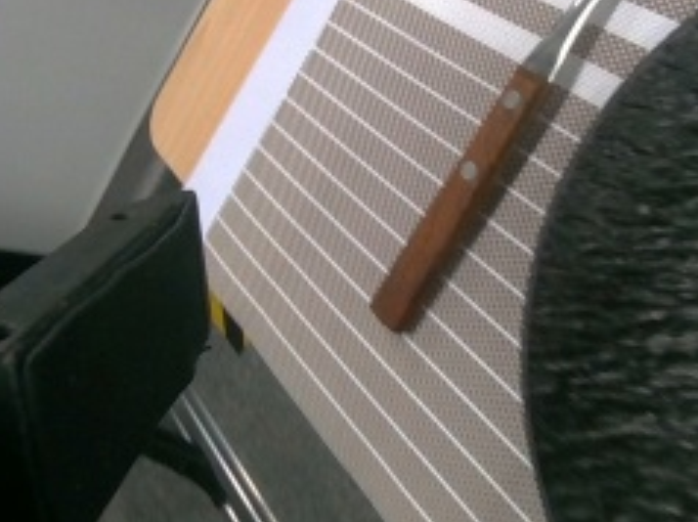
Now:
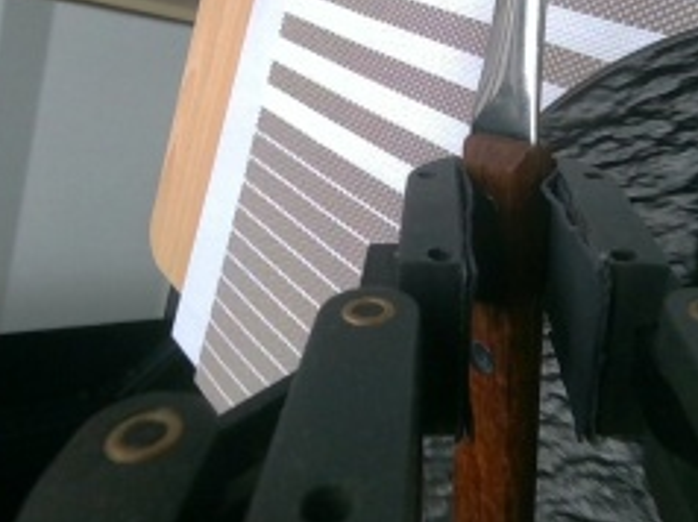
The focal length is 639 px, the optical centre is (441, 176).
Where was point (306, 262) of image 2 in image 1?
[372, 129]
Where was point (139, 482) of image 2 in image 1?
on the gripper
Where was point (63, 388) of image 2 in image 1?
out of view
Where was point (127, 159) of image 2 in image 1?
[76, 83]
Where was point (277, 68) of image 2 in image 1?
out of view
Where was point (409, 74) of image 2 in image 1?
out of view
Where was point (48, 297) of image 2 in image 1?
out of view
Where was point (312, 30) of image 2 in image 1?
out of view
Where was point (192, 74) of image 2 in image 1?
out of view
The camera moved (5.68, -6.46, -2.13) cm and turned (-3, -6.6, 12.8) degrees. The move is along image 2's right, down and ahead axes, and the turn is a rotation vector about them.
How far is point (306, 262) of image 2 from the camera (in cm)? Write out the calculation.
Same point in image 1: (372, 129)
Lens distortion: small
Corrected for the turn = (372, 129) rotated by (3, 6.6, -12.8) degrees = (433, 104)
Parallax in y = 104 − 262 = -158 px
Pixels from centre = 104 − 176 = -72 px
Depth = (focal length × move down − pixels from centre × move ahead) ÷ parallax = (639 × (-6.46) − (-72) × (-2.13)) ÷ (-158) = (-4127.94 − 153.36) ÷ (-158) = -4281.3 ÷ (-158) = 27.1 cm
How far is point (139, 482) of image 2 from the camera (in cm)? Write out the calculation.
Same point in image 1: it moves with the camera, so can't triangulate
Depth ≈ 5.1 cm
